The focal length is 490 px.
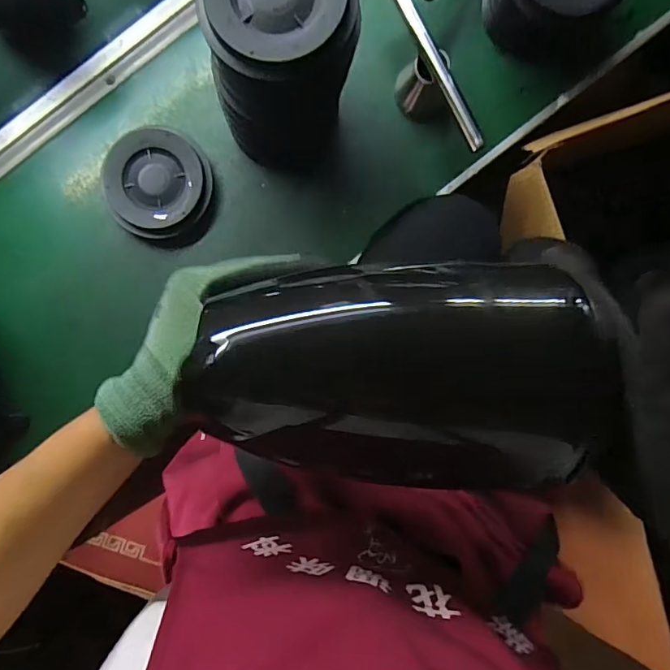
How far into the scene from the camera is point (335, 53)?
0.404 meters

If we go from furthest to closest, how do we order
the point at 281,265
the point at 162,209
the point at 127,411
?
1. the point at 162,209
2. the point at 281,265
3. the point at 127,411

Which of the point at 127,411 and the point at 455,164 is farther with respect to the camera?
the point at 455,164

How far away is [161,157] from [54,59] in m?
0.180

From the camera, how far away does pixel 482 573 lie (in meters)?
0.423

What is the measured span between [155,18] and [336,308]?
0.474 meters

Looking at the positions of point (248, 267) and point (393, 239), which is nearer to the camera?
point (248, 267)

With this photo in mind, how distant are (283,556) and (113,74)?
0.563 metres

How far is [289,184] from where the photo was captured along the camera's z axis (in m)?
0.587

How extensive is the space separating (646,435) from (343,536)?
199 millimetres

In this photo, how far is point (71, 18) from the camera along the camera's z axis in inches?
22.16

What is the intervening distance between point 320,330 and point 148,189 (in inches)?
14.06

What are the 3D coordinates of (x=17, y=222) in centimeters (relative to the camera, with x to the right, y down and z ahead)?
(-36.5, -12.8, 56.0)

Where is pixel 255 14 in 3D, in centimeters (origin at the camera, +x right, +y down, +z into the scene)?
(-6.1, -24.3, 38.2)

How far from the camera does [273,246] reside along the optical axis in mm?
585

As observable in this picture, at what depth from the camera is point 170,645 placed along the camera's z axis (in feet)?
0.721

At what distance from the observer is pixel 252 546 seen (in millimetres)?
315

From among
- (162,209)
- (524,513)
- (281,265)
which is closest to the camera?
(281,265)

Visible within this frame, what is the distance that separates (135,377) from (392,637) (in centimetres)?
19.4

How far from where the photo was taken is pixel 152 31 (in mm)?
574

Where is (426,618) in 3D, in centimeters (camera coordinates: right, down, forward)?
(4.9, 15.2, 26.2)

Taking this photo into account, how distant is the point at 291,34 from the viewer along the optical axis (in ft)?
1.248
